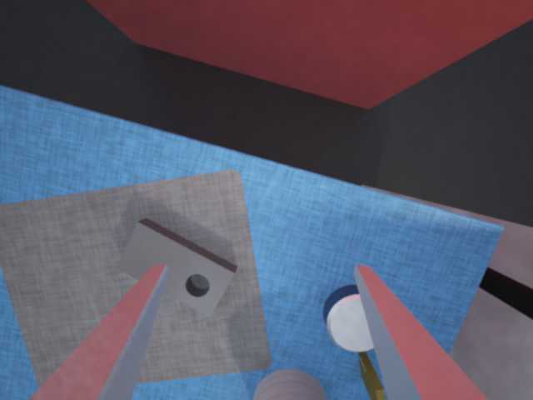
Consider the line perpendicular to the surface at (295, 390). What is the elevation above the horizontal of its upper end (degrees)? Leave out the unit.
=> 4
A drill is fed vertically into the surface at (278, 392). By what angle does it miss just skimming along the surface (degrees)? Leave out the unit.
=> 4
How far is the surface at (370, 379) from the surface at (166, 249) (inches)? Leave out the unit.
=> 12.6
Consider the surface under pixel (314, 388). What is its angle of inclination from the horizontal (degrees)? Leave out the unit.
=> 86
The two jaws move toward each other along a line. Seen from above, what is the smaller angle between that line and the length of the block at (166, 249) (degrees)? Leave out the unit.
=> 28
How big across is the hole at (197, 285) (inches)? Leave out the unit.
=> 1.3
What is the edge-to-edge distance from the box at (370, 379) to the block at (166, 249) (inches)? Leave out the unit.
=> 8.7
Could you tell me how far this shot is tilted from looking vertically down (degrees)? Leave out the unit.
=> 9
